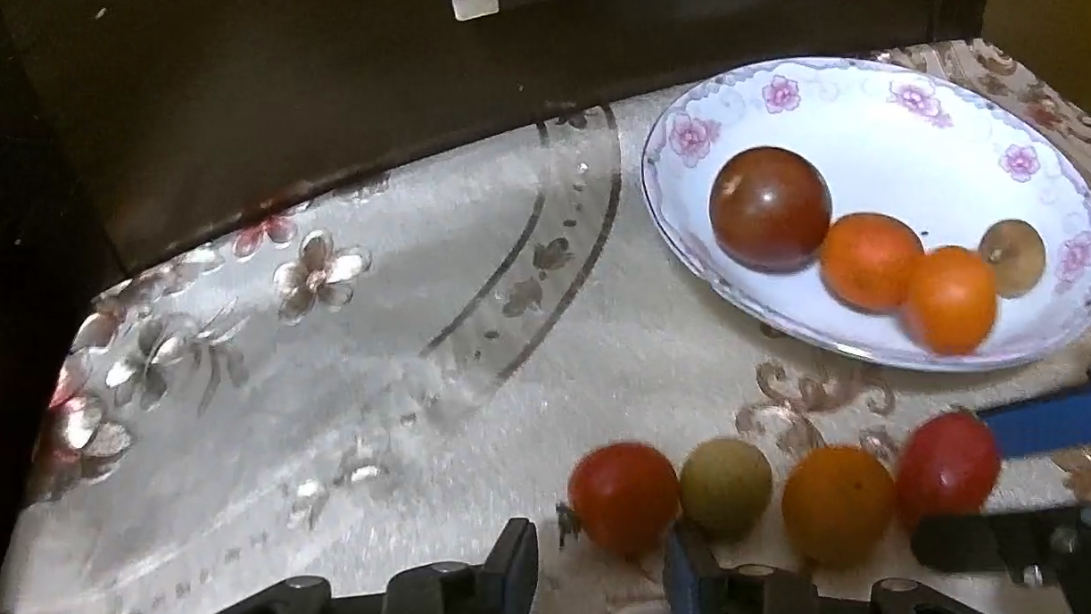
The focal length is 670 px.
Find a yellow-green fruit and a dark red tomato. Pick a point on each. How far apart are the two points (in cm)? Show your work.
Yellow-green fruit: pixel (727, 481), depth ≈ 16.5 cm
Dark red tomato: pixel (623, 489), depth ≈ 16.0 cm
Offset in the image plane ≈ 2.7 cm
Depth offset = 16.5 − 16.0 = 0.5 cm
Distance = √(offset in the image plane² + depth offset²) = √(2.7² + 0.5²) = 2.7 cm
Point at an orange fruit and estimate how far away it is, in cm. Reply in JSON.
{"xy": [871, 252], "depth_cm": 19.1}
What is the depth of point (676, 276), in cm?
23.6
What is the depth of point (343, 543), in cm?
17.8
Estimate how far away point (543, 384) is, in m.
0.21
